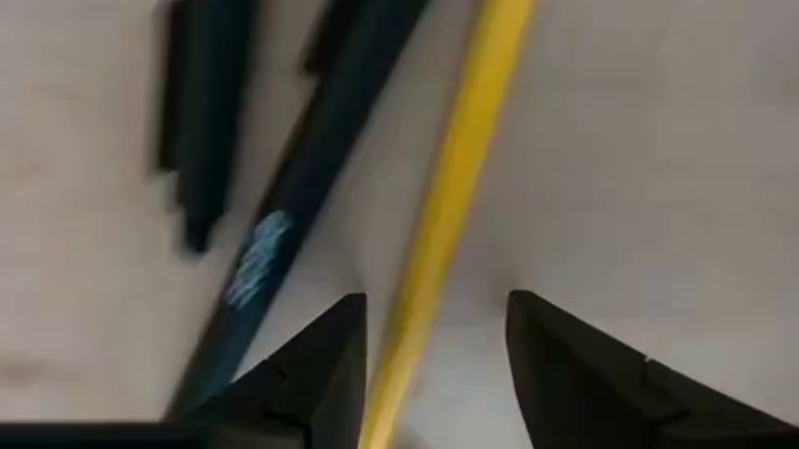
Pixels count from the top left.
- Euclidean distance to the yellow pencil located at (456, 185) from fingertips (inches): 1.1
